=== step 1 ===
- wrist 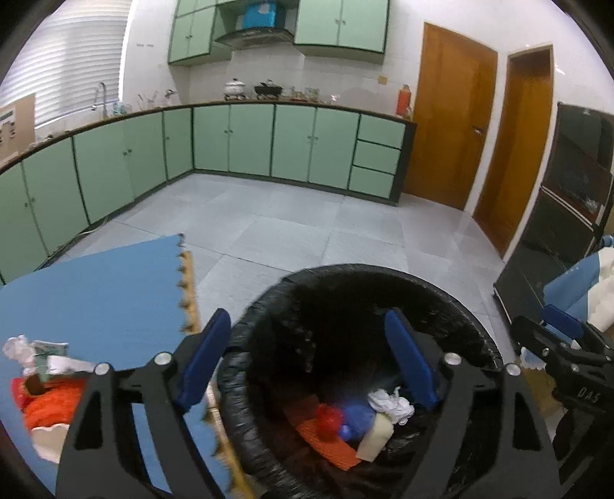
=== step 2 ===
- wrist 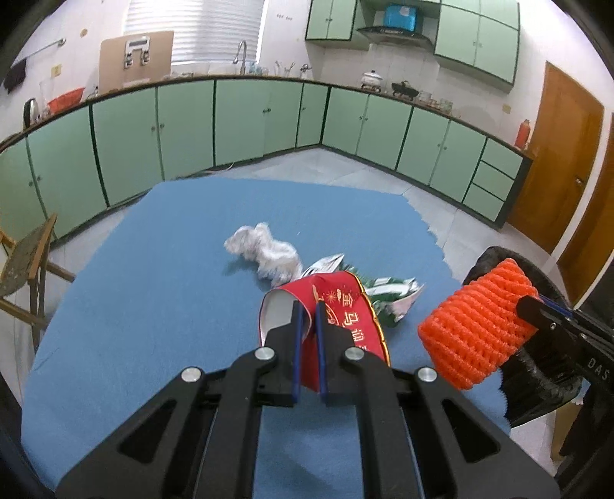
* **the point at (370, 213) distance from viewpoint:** 0.415 m
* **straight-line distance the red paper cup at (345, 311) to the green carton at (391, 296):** 0.087 m
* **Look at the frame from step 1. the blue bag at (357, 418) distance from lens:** 0.343 m
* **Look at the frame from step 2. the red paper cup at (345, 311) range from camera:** 0.153 m
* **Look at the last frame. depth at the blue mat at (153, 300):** 0.220 m
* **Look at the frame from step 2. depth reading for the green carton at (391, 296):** 0.219 m
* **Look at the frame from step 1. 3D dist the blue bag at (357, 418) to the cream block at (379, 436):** 0.064 m
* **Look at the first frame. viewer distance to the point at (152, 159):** 1.634 m
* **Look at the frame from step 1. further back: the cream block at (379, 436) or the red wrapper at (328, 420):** the red wrapper
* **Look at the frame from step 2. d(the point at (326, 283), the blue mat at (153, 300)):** 0.200 m
